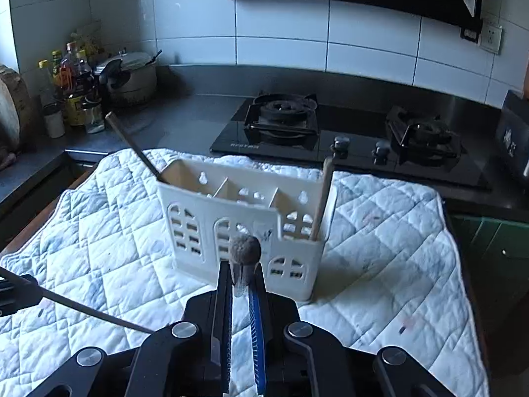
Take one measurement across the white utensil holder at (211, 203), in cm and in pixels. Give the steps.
Actual size: about 18.4 cm
Edge pixels: (163, 213), (324, 244)
Apparent size = sqrt((324 - 163)^2 + (244 - 213)^2) = 164 px
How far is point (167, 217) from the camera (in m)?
0.36
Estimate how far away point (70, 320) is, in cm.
33.5
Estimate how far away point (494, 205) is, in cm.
54.1
